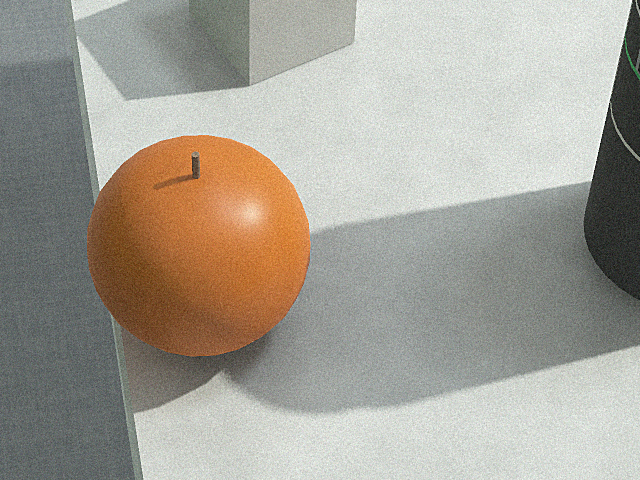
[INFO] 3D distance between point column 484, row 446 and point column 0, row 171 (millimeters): 953
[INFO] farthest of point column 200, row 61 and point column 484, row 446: point column 200, row 61
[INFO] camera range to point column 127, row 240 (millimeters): 542
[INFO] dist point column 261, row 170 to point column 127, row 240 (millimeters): 50
